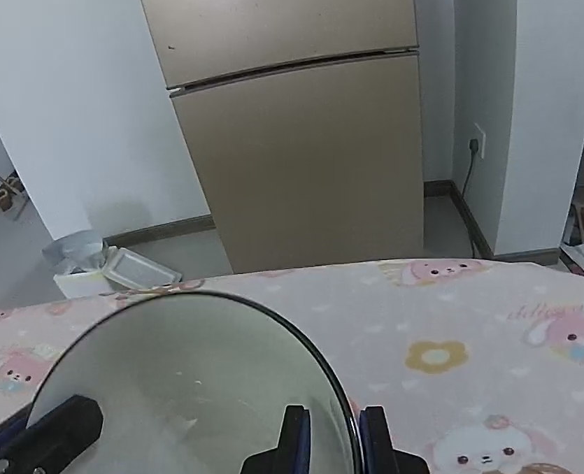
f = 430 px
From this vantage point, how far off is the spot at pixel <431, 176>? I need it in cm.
159.0
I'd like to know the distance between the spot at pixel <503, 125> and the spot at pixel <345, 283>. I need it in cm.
94.6
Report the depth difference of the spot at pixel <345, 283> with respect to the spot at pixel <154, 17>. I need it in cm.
-46.7
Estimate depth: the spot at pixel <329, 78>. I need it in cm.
83.6
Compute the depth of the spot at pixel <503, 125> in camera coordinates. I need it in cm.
101.5
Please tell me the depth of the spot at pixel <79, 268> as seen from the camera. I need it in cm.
142.1
